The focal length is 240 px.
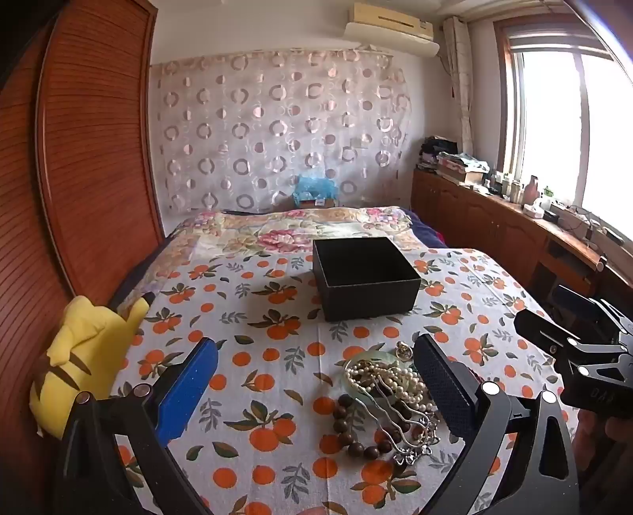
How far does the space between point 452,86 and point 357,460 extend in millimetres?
2829

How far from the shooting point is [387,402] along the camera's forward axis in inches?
7.42

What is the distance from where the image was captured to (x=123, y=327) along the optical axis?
0.479 meters

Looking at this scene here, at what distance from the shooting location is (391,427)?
0.187m

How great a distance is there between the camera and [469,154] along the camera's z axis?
5.550ft

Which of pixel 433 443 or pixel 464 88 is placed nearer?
pixel 433 443

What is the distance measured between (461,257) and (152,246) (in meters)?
1.328

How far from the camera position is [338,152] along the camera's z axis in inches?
77.89

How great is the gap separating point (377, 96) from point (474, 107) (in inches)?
36.40

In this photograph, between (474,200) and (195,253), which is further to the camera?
(474,200)

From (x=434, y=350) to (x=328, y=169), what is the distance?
218.2 cm

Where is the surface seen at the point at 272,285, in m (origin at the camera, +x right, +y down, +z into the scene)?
(-0.068, 0.024, 0.380)

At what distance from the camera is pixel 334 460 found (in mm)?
163

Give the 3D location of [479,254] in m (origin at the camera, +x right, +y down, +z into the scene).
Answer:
(0.383, -0.036, 0.479)

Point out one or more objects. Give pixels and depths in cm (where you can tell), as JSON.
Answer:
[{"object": "yellow plush toy", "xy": [83, 349]}, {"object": "silver hair comb", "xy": [399, 420], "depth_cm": 19.1}, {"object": "wooden wardrobe", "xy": [79, 159]}, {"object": "dark wooden bead bracelet", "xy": [345, 431]}]

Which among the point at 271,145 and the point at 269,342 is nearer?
the point at 269,342

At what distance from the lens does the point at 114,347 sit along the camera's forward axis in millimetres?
416

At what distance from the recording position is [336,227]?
1.331 metres
